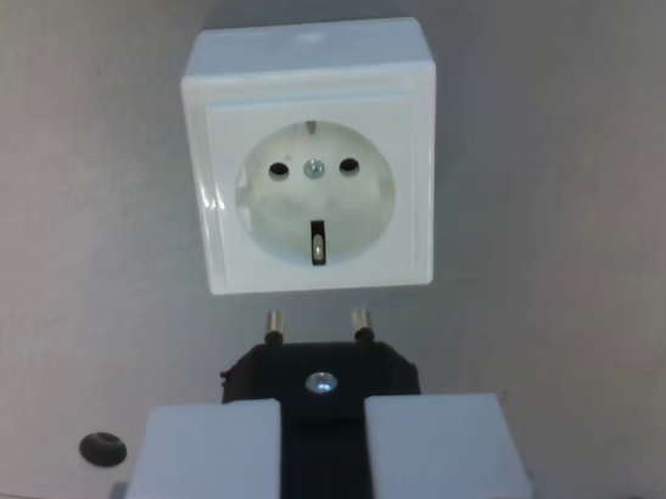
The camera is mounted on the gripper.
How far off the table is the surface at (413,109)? 2.0 in
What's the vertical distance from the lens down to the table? 8.7 in
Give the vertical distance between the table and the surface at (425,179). 2.0 in
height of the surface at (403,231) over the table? 2.0 in
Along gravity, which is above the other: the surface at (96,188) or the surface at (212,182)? the surface at (212,182)
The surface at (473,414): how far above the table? 5.5 in
